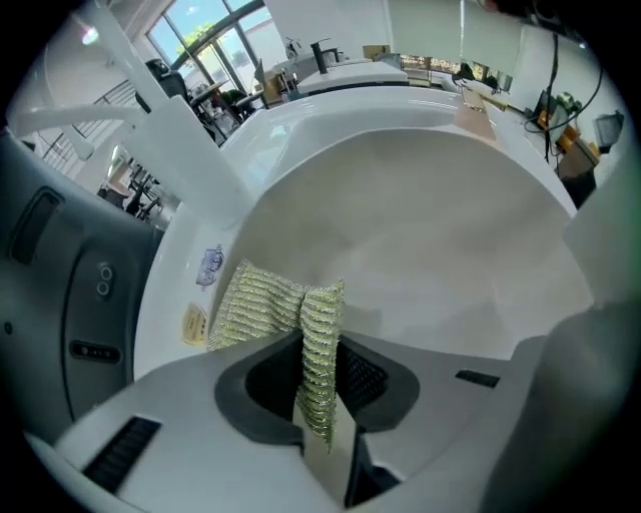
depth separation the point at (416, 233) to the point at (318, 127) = 4.3 cm.
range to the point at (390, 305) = 13.6 cm.
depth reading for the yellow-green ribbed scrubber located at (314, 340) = 9.0 cm.
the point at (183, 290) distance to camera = 11.4 cm.
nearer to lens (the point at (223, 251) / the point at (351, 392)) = The point at (351, 392).
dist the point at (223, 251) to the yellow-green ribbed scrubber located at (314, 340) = 10.8 cm.
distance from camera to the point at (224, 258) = 12.2 cm.
